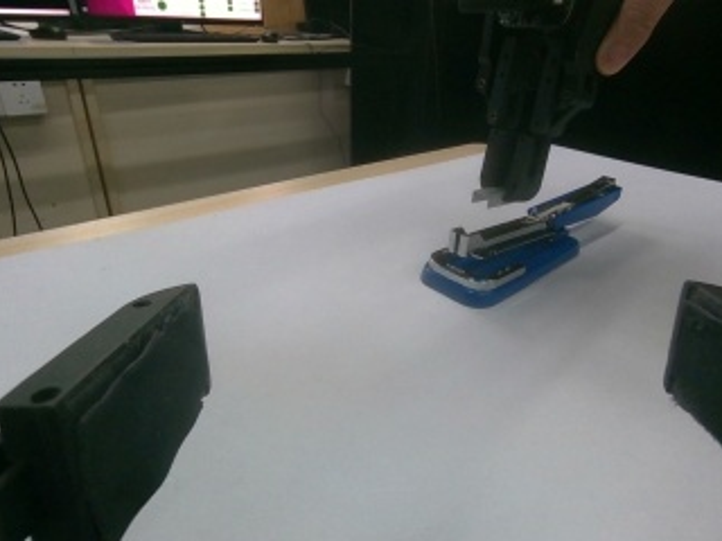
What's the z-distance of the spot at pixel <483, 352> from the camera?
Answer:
I'd say 26.4 cm.
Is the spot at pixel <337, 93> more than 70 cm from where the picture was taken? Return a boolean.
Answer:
true
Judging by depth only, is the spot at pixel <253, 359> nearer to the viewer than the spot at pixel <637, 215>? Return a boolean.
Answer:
true
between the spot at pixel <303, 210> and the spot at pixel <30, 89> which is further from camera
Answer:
Looks like the spot at pixel <30, 89>.
